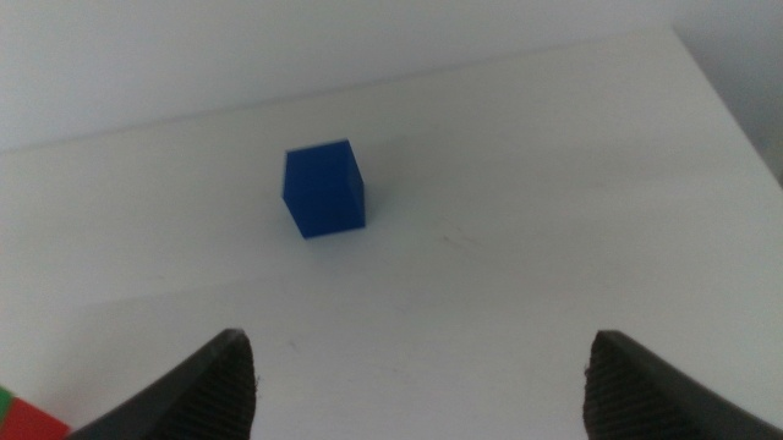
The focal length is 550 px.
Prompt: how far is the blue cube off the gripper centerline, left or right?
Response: left: 0.055 metres

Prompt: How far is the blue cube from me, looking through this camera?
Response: ~0.392 metres

